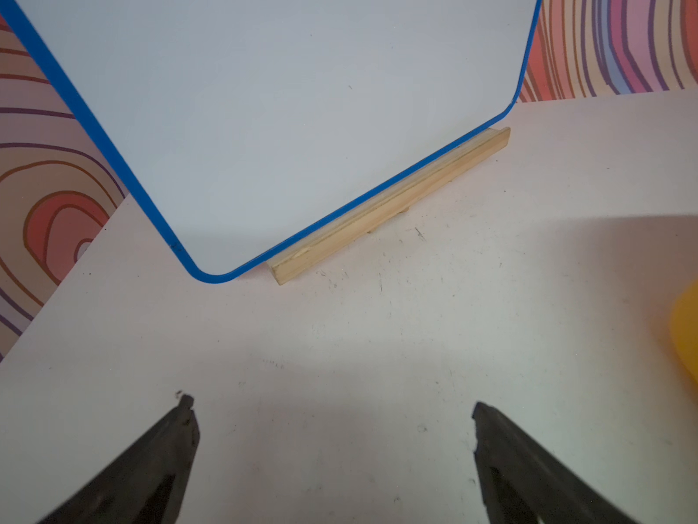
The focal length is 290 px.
Tell me which of the spot at (374,309) and the spot at (441,155) is more distant from the lens.
=> For the spot at (374,309) versus the spot at (441,155), the deeper object is the spot at (441,155).
Is the distance from the camera to the spot at (260,303) greater than the distance to the spot at (350,492)? Reply YES or NO.
=> YES
How far does the spot at (317,442) lie from the point of view of this shot, in m? No need to be exact.
=> The camera sees the spot at (317,442) at a depth of 0.16 m.
which one closer to camera, the spot at (330,107) or the spot at (63,315)?
=> Out of the spot at (330,107) and the spot at (63,315), closest to the camera is the spot at (330,107).
